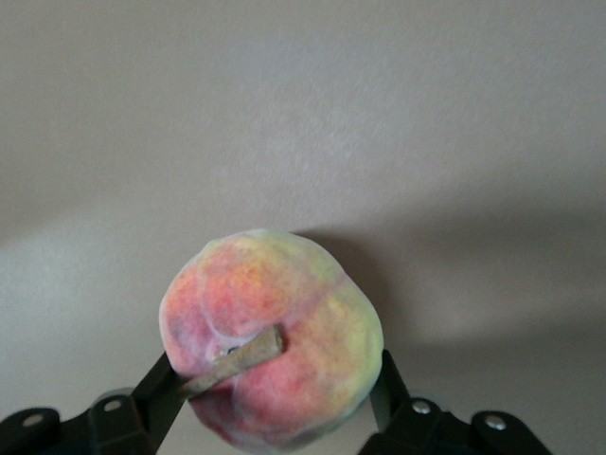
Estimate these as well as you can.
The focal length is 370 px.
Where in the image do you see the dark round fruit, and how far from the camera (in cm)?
No dark round fruit visible
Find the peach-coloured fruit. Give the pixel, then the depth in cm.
(275, 333), 11.0cm
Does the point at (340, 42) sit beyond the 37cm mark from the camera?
No
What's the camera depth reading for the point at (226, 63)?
16.9cm
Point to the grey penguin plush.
Not visible
